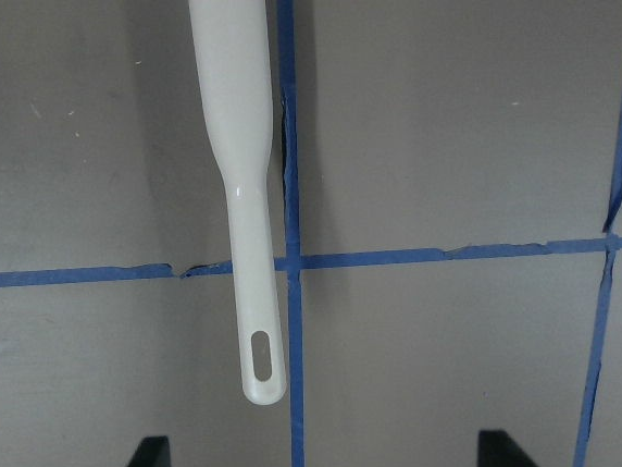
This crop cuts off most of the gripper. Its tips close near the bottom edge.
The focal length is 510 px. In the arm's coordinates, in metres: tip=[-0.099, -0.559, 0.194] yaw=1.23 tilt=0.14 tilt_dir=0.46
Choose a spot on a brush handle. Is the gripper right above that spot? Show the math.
Brush handle: at (231, 38)
Going straight down, the gripper lands at: (283, 323)
Error right in the image ≈ -0.022 m
Error up in the image ≈ 0.150 m
Image right, in the arm's axes = (cos(yaw), sin(yaw)) = (cos(1.23), sin(1.23)) = (0.334, 0.942)
Image up, in the arm's axes = (-sin(yaw), cos(yaw)) = (-0.942, 0.334)
Move = error right × image right + error up × image up = -0.022 × (0.334, 0.942) + 0.150 × (-0.942, 0.334) = (-0.149, 0.029) m
New position = tip + move = (-0.099, -0.559) + (-0.149, 0.029) = (-0.248, -0.530) m
Length of the move = √((-0.149)² + 0.029²) = 0.152 m
Lined up (within 0.02 m)? 0.152 ≥ 0.02, so no
